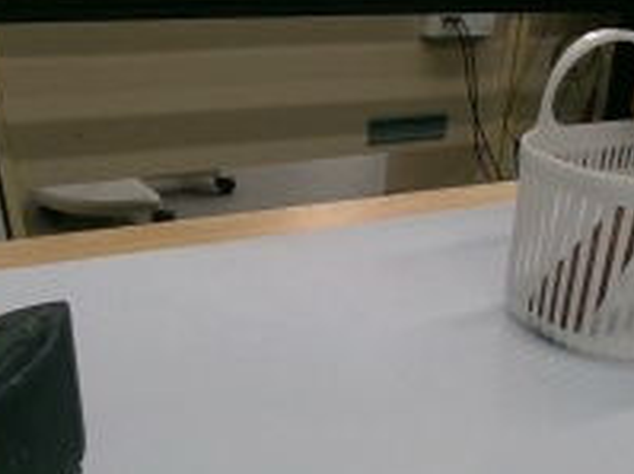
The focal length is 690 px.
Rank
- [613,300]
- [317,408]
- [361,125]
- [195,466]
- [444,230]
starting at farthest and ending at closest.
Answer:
[361,125] → [444,230] → [613,300] → [317,408] → [195,466]

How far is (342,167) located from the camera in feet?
7.432

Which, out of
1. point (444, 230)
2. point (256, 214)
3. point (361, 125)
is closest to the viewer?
point (444, 230)

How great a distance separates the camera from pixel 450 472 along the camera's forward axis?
25.7 centimetres

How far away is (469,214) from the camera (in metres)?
0.505

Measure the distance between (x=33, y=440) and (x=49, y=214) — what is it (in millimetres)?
2066

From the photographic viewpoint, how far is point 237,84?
1.476m

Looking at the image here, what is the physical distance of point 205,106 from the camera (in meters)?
1.472

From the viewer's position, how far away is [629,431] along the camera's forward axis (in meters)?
0.281

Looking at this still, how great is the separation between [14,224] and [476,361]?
49.66 inches

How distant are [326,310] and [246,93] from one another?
1.182 m

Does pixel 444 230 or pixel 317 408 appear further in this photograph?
pixel 444 230

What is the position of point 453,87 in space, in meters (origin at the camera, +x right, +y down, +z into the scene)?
(0.324, -0.351, 1.658)

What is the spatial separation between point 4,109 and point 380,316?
1.178 meters

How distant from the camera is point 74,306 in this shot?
0.370 m

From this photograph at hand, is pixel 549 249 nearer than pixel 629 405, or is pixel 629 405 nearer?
pixel 629 405

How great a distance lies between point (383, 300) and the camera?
0.383 meters

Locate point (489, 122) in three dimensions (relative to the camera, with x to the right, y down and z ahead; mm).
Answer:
(424, -280, 1722)

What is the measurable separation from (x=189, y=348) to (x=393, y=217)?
21.2cm

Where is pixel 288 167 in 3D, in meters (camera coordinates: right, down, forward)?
(-0.092, -0.226, 2.288)

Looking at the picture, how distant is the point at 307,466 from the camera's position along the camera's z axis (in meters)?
0.259

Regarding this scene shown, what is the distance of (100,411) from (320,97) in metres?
1.327
